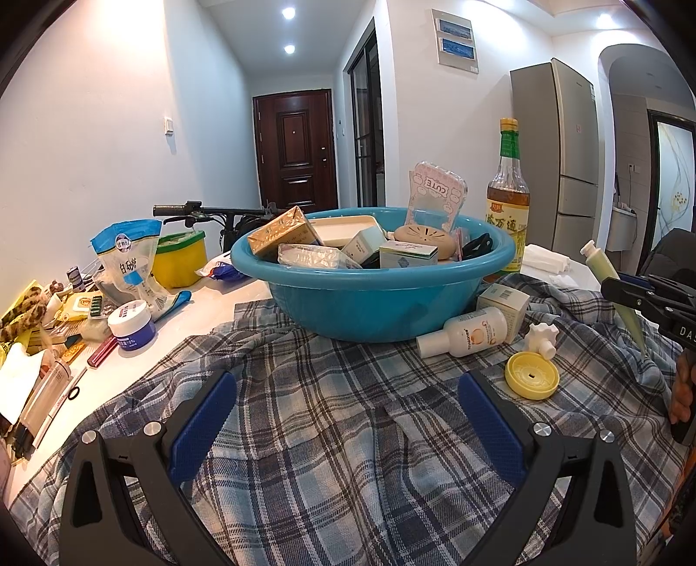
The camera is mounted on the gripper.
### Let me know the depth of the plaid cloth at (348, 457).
~15.3 cm.

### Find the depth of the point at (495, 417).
~6.8 cm.

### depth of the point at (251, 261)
~22.1 cm.

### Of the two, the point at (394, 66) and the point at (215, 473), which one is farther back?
The point at (394, 66).

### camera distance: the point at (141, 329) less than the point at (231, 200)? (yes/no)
Yes.

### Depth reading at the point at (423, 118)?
~133.8 cm.

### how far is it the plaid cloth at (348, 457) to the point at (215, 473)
~8.9 cm.

